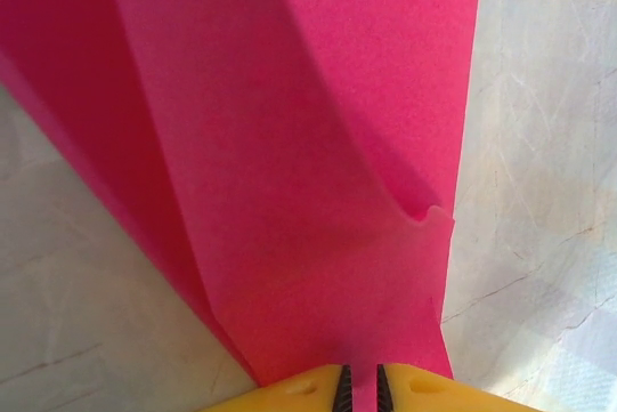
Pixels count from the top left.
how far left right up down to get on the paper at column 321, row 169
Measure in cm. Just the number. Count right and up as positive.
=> (-0.7, +4.8)
